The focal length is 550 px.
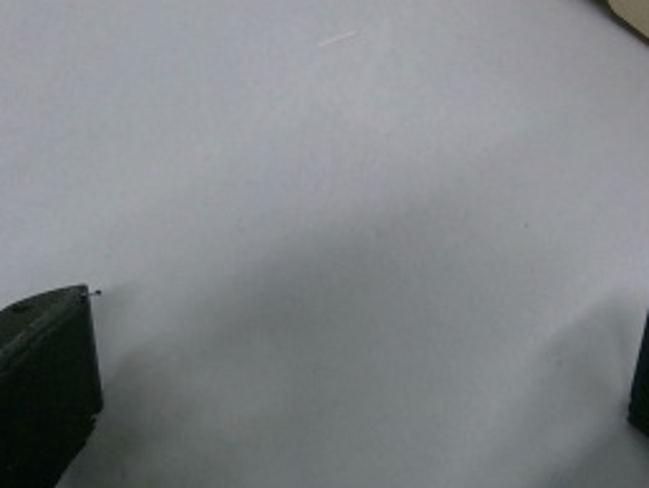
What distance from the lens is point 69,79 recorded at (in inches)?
5.40

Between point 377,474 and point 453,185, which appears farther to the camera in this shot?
point 453,185

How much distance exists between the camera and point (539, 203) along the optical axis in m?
0.123

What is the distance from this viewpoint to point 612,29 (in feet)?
0.480

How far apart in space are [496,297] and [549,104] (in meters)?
0.053

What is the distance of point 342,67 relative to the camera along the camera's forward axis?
0.140m

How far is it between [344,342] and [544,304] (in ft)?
0.137

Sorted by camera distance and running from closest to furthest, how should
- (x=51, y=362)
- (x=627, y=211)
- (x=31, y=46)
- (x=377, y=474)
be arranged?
(x=51, y=362) < (x=377, y=474) < (x=627, y=211) < (x=31, y=46)

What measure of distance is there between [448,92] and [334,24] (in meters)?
0.036

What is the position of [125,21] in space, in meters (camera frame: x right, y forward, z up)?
(-0.053, 0.146, 0.059)

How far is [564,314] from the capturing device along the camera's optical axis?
0.111 meters

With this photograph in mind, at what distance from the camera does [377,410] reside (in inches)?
4.04

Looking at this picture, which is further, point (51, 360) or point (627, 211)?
point (627, 211)

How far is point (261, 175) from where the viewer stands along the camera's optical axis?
0.125 meters

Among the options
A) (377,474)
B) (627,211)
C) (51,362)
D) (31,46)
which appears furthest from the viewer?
(31,46)

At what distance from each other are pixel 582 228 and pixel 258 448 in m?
0.082

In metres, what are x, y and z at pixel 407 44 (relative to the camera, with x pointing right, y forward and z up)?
(0.021, 0.143, 0.051)

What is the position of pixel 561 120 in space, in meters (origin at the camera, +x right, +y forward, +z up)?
(0.057, 0.133, 0.029)

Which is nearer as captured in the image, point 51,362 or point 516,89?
point 51,362

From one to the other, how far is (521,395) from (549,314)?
0.018 meters

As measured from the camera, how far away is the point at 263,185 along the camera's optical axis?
4.88 inches

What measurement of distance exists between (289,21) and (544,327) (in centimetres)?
9.9

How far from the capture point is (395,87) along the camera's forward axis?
137mm
